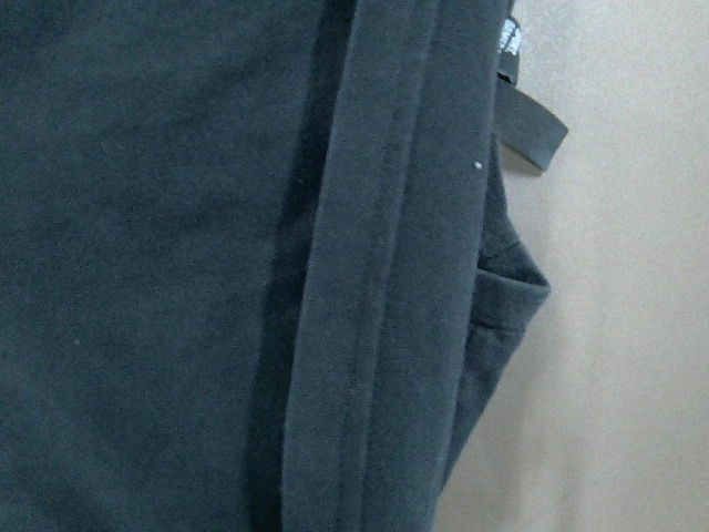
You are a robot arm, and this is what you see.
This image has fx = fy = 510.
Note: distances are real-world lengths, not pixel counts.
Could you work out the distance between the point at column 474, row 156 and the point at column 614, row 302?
0.076 meters
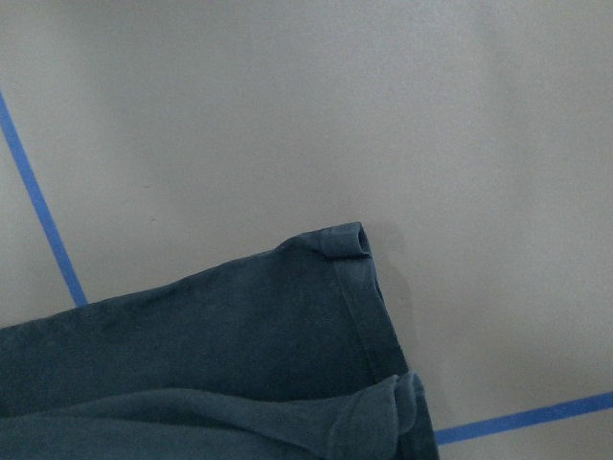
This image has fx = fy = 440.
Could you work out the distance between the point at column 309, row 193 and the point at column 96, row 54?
0.156 meters
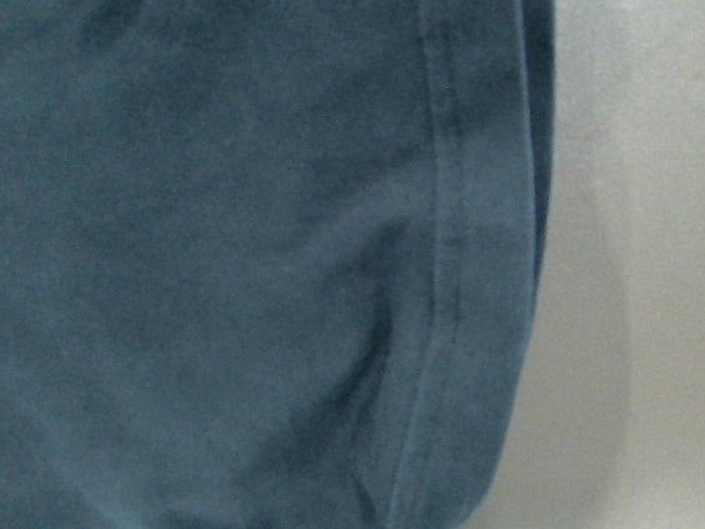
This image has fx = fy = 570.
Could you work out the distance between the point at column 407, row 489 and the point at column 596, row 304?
0.068 meters
